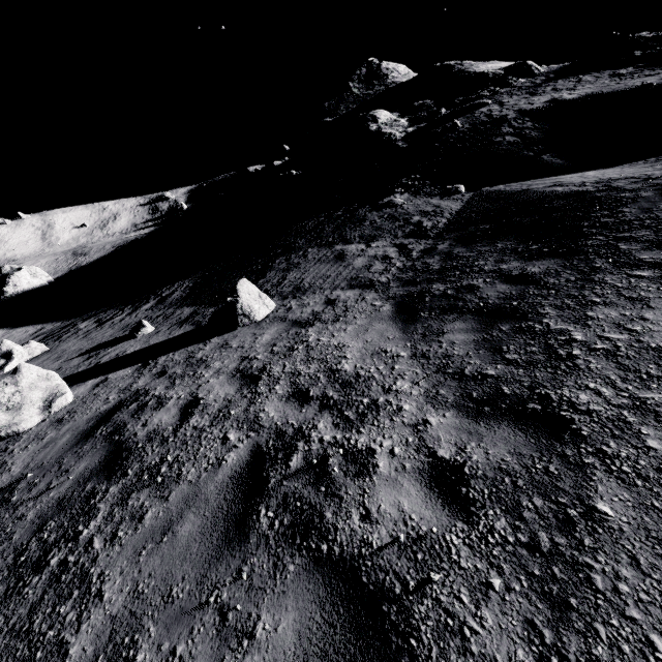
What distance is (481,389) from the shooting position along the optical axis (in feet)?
12.0

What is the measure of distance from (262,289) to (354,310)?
5.68 metres

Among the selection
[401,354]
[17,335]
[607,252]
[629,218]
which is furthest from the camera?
[17,335]

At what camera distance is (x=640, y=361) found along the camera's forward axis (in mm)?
3195

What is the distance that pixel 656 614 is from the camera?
1736 mm

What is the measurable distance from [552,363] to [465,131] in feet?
73.2

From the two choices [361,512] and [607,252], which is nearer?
[361,512]

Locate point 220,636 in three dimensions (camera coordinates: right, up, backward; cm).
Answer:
(-76, -210, -227)

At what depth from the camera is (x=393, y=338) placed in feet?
17.8

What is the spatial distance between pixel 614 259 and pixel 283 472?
5.64 metres

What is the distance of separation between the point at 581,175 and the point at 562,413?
1248 centimetres

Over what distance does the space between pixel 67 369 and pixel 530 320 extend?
12.2 meters

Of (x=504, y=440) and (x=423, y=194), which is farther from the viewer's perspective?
(x=423, y=194)

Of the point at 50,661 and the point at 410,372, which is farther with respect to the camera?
the point at 410,372

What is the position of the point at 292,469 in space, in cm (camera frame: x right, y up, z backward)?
(-40, -143, -343)

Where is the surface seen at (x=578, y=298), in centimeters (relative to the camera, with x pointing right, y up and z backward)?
(332, 44, -444)

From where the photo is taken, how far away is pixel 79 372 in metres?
9.37

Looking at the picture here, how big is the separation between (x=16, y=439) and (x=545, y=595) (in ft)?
28.2

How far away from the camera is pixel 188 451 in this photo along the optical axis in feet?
13.8

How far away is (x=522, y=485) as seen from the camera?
2564 mm

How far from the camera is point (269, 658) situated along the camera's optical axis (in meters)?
2.08

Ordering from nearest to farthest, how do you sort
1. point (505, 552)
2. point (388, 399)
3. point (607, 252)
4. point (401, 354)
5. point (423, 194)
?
point (505, 552)
point (388, 399)
point (401, 354)
point (607, 252)
point (423, 194)

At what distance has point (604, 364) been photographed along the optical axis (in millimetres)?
3297
